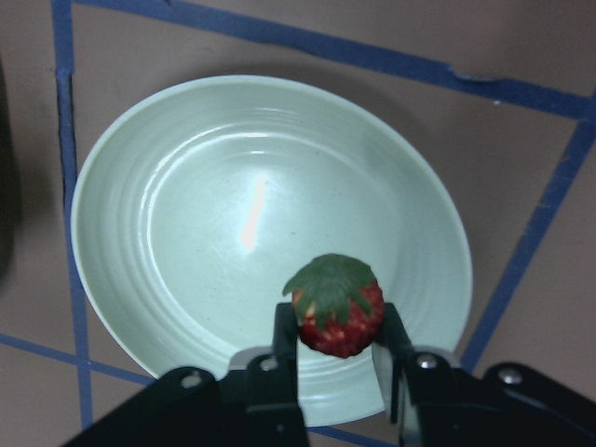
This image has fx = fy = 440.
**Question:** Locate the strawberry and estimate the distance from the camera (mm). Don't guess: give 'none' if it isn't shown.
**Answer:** (334, 305), 127 millimetres

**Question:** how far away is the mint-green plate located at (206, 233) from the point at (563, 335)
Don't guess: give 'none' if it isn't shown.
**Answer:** Roughly 197 millimetres

